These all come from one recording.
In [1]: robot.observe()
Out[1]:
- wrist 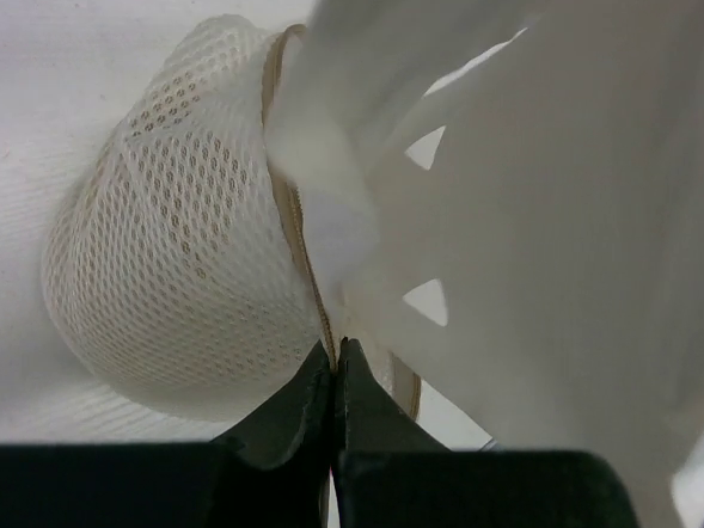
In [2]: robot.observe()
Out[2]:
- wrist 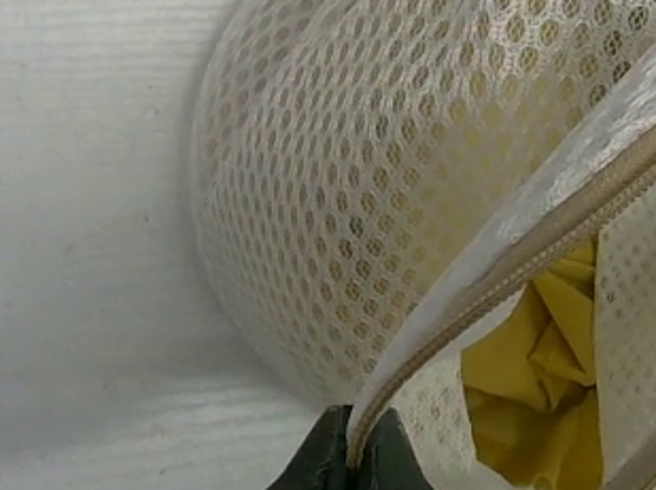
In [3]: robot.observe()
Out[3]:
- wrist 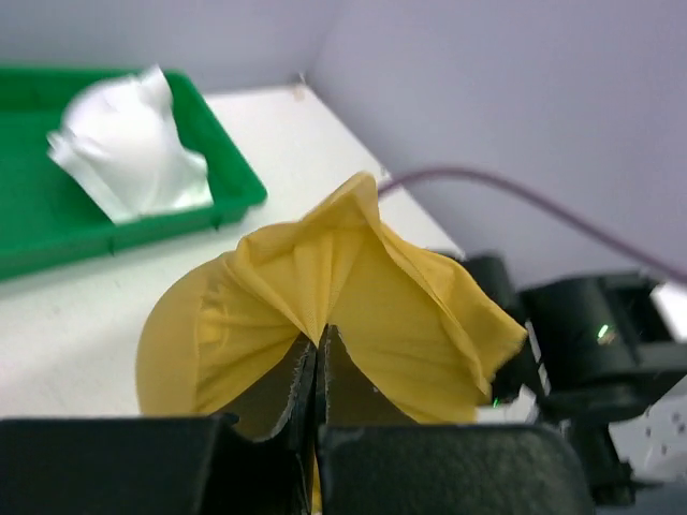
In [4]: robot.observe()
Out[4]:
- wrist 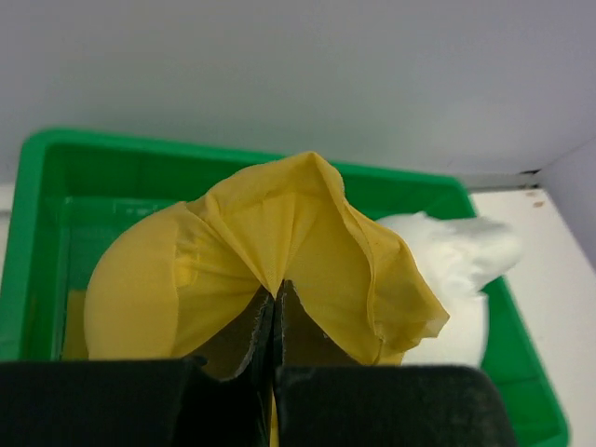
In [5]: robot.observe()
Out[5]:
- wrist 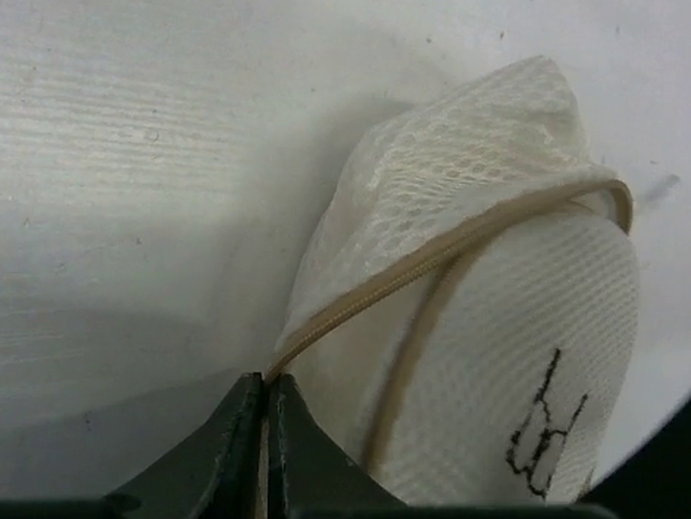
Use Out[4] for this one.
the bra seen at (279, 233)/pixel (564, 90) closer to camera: bra seen at (279, 233)
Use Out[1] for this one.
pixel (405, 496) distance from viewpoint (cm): 3.1
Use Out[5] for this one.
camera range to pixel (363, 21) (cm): 18.2
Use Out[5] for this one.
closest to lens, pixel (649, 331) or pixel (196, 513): pixel (196, 513)
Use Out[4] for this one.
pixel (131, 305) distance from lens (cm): 12.7
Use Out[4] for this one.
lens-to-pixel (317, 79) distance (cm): 26.0
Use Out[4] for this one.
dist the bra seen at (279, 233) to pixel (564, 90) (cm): 41.5
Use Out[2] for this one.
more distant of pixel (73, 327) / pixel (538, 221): pixel (73, 327)
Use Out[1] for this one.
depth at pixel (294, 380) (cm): 10.4
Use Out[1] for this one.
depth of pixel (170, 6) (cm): 26.9
